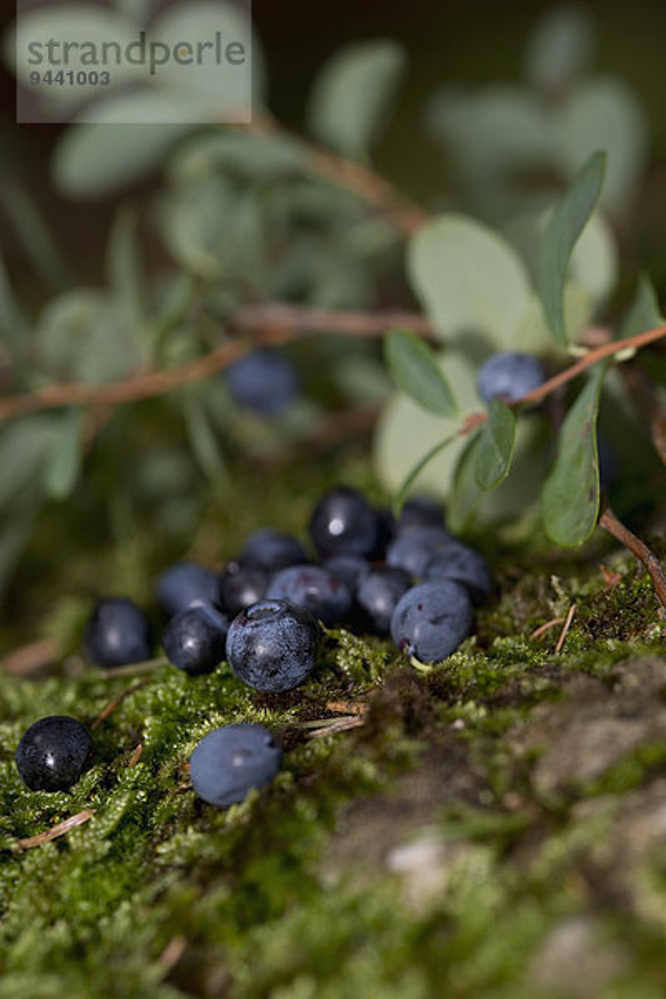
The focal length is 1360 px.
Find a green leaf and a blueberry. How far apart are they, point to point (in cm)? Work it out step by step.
Green leaf: pixel (566, 240), depth ≈ 14.2 cm
Blueberry: pixel (272, 645), depth ≈ 13.1 cm
Gap across the image ≈ 5.1 cm
Depth gap = 14.2 - 13.1 = 1.1 cm
Distance = √(gap across the image² + depth gap²) = √(5.1² + 1.1²) = 5.2 cm
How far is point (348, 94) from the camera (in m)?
0.20
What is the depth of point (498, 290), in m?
0.17
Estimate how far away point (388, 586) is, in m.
0.14
